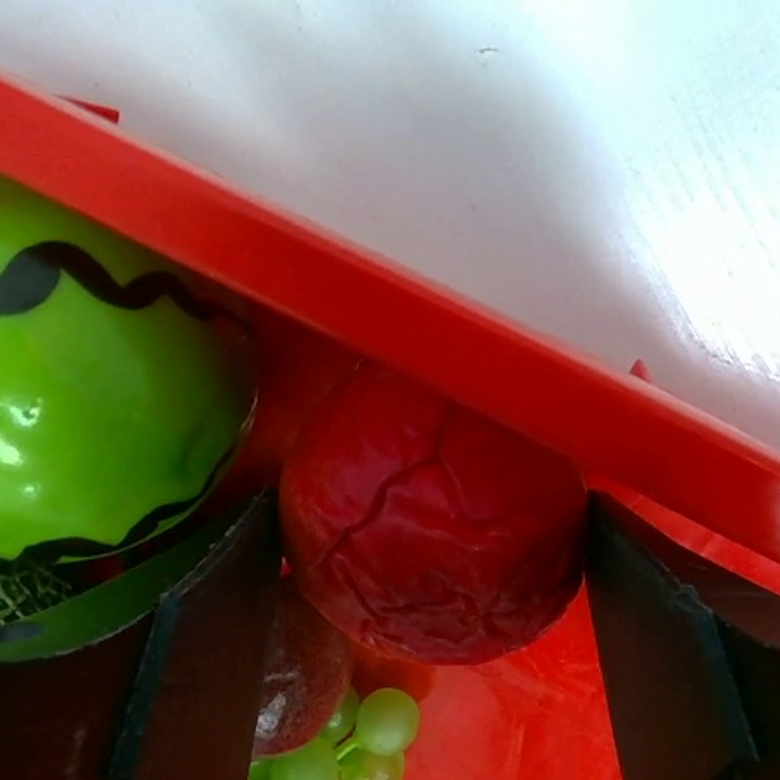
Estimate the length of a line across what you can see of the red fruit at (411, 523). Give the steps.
Actual size ≈ 6.0 cm
Edges: (286, 461), (568, 602)
Size in pixels = √((568 − 286)² + (602 − 461)²) = 315 px
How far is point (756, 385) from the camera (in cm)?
16.5
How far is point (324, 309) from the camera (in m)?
0.101
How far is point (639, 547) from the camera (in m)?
0.110
